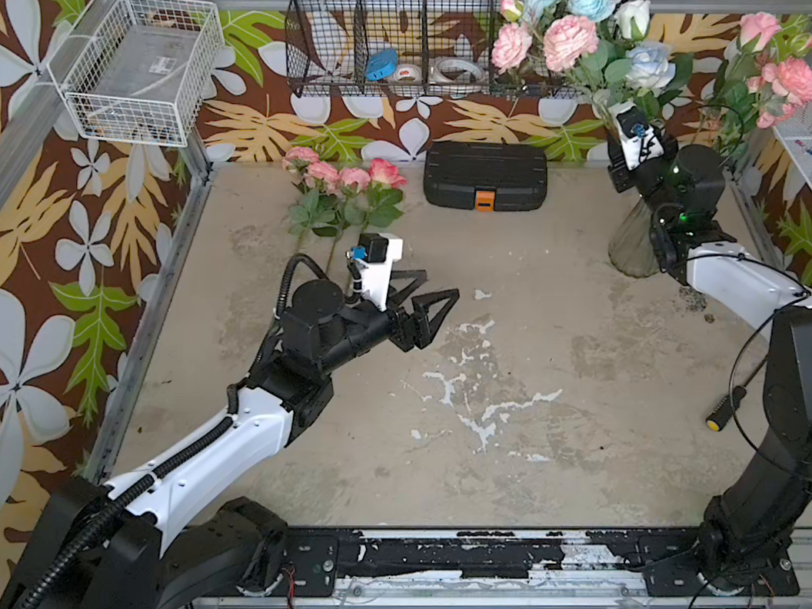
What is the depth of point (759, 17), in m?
0.810
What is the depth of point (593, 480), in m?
0.833
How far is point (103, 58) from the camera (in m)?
0.862
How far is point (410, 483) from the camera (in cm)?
83.2
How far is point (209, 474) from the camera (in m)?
0.491
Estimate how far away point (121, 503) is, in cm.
43.6
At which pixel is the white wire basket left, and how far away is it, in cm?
(138, 70), 86.5 cm
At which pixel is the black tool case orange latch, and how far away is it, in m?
(484, 177), 1.150 m
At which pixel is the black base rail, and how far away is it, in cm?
(306, 563), 75.4 cm
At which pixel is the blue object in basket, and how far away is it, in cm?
(382, 63), 97.7 cm
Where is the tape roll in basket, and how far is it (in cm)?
(454, 68), 100.1 cm
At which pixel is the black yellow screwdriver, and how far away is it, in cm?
(715, 420), 85.9 cm
